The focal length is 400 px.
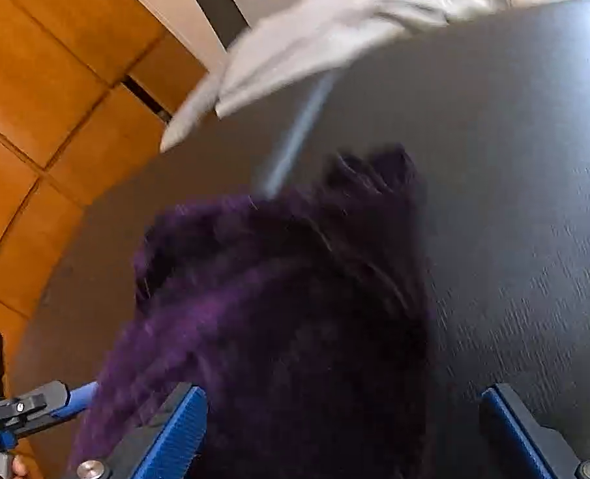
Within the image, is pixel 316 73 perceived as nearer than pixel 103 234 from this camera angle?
Yes

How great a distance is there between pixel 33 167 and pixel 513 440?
50.02 inches

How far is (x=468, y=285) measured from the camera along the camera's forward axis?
0.157 metres

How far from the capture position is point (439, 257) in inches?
6.94

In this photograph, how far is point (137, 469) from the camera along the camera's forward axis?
0.069 m

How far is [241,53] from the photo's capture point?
842 millimetres

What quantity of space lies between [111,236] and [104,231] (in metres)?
0.065

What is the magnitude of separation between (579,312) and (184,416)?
0.136 meters

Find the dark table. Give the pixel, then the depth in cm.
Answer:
[525,145], 17.9 cm

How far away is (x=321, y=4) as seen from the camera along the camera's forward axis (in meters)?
0.684

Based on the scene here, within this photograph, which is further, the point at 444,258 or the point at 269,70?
the point at 269,70

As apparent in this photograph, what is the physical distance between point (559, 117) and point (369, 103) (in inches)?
6.34

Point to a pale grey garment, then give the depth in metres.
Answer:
(343, 8), 0.632 metres

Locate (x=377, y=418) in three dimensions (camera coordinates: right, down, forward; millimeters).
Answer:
(31, 69, 141)

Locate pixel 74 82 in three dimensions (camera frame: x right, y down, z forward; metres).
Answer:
(-0.730, -0.522, 1.100)

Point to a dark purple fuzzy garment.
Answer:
(278, 341)

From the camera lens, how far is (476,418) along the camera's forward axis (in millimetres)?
121

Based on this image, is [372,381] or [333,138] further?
[333,138]

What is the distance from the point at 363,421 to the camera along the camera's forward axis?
0.142 meters

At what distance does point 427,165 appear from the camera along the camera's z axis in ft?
0.717
